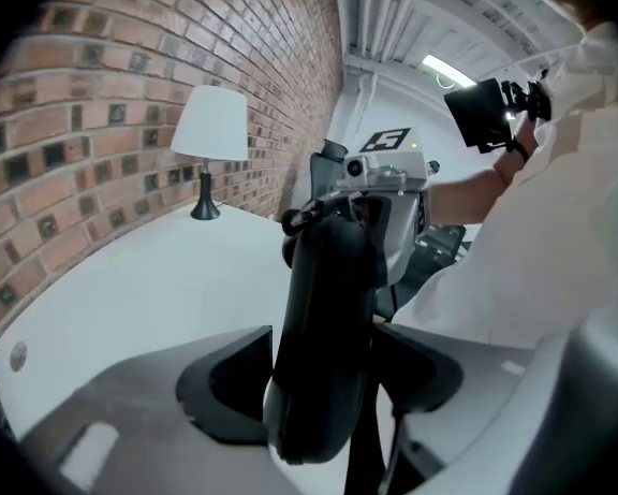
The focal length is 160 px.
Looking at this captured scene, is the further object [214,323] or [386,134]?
[214,323]

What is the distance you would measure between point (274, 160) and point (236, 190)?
43.0 centimetres

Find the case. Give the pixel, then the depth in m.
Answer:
(329, 318), 0.079 m

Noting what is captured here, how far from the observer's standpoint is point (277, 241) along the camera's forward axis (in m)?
0.476

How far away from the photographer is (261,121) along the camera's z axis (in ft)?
2.265

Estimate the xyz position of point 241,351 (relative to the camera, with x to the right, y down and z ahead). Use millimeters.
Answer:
(-35, 53, 72)

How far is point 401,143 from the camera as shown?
0.423ft

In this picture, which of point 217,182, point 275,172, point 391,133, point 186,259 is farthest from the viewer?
point 275,172

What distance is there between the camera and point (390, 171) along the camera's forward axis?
135mm

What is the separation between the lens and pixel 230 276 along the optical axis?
12.62 inches

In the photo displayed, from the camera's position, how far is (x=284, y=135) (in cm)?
101.6

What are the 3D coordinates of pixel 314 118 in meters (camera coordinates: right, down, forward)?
(0.049, -1.391, 1.464)

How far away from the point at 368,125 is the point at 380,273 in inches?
116.38

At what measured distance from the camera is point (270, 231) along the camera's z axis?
511mm

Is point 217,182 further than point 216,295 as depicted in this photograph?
Yes

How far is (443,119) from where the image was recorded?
1687 millimetres

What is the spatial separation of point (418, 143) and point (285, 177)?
1395 mm

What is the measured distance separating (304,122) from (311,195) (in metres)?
0.684
